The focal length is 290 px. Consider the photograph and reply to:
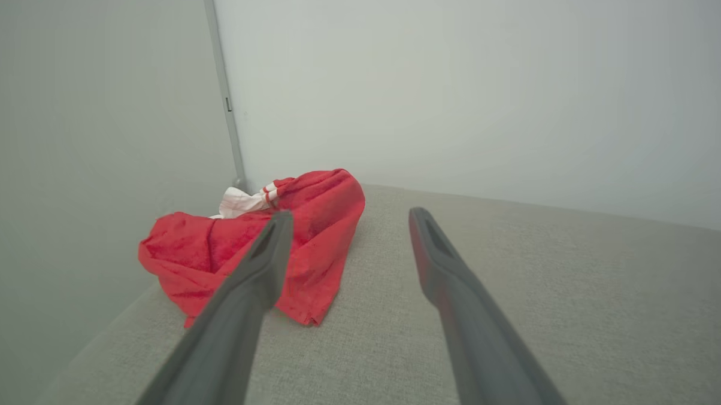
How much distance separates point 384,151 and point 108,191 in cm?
55.2

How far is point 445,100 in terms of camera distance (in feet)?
2.04

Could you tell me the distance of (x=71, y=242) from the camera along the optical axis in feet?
1.50

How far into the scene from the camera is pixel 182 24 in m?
0.60

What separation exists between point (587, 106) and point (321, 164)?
60.0cm

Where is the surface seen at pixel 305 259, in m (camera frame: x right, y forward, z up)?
(-0.053, 0.285, -0.055)

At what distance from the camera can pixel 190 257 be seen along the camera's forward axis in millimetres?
296

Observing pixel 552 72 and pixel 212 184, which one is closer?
pixel 552 72

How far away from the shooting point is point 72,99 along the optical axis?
0.43 metres

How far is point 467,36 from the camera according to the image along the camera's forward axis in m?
0.56

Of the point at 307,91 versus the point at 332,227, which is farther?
the point at 307,91

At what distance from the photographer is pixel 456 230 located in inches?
15.43

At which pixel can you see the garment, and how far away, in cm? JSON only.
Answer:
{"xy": [318, 241], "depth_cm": 30.2}

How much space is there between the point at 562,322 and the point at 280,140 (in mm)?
716

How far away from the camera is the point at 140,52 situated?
52.3cm

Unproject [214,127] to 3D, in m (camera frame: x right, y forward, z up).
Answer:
(-0.366, 0.730, 0.189)

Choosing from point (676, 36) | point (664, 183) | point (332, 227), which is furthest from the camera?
point (664, 183)

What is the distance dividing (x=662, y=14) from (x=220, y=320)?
767 millimetres
